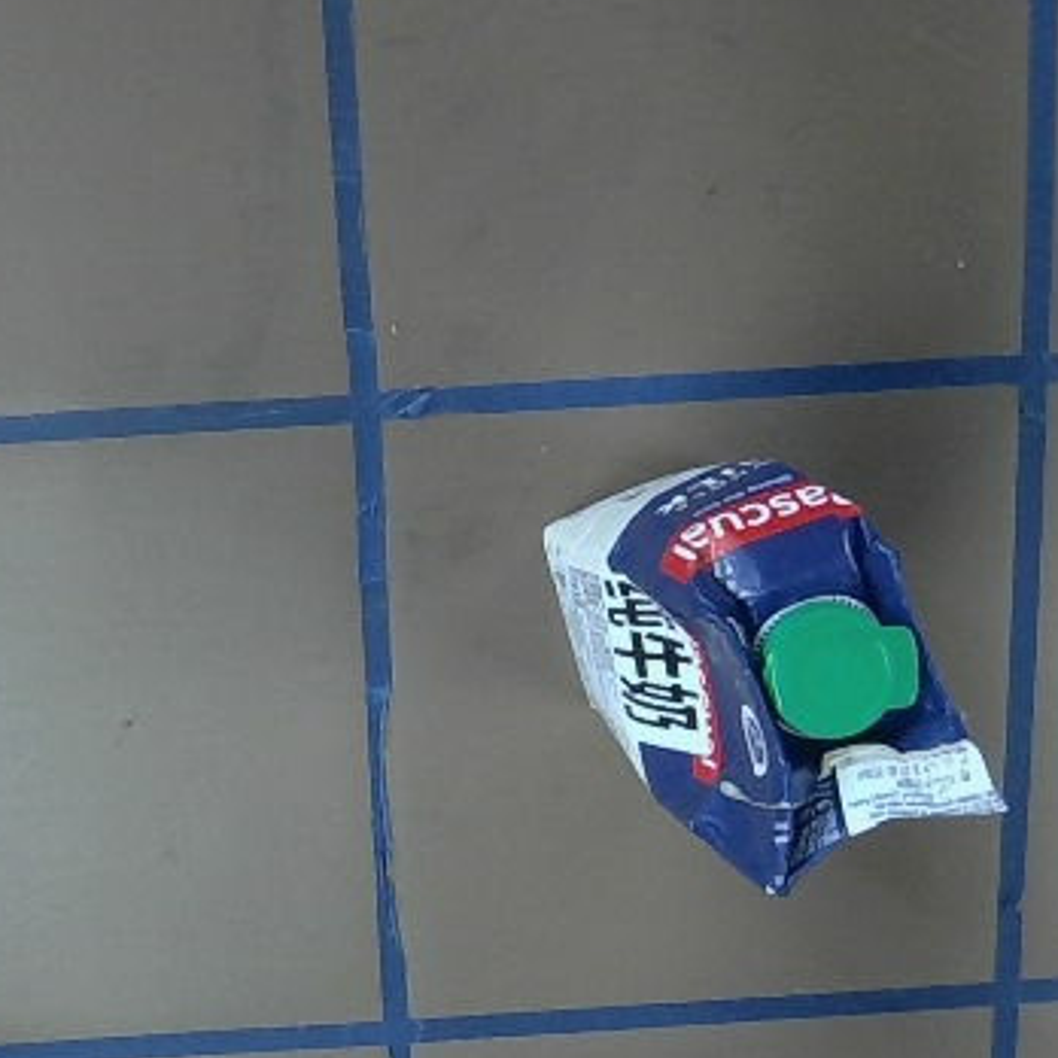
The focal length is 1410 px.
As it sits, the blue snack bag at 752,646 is 20.0 centimetres tall.
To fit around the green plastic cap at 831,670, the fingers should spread 3.4 centimetres.
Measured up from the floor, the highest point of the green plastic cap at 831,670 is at 19.2 centimetres.
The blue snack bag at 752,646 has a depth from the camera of 33.6 centimetres.
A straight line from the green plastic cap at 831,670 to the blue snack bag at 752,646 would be 2.0 centimetres long.
